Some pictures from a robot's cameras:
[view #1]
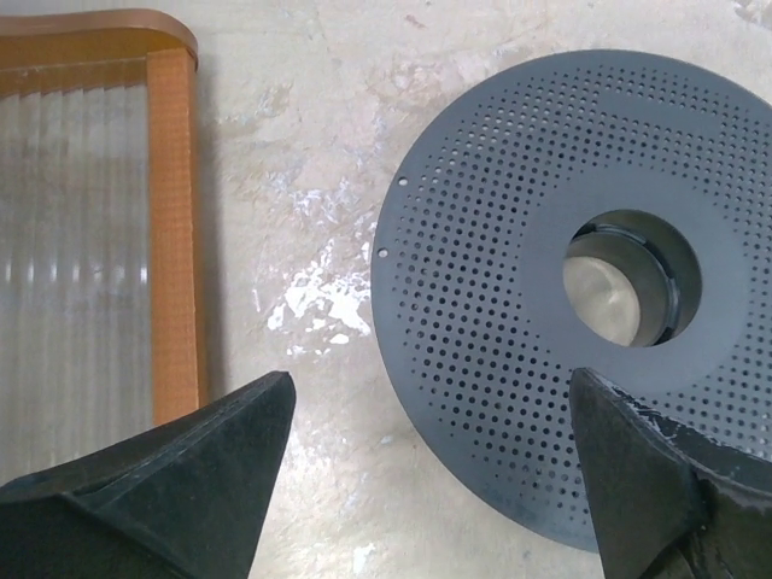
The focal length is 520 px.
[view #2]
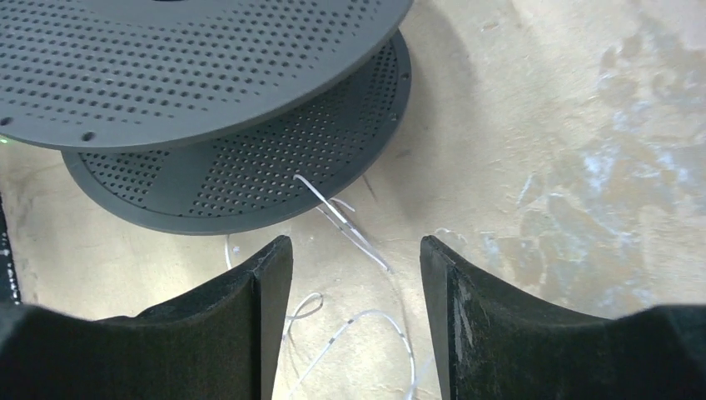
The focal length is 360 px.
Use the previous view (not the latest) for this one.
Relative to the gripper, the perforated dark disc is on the right.
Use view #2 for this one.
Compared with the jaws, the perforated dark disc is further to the left in the image.
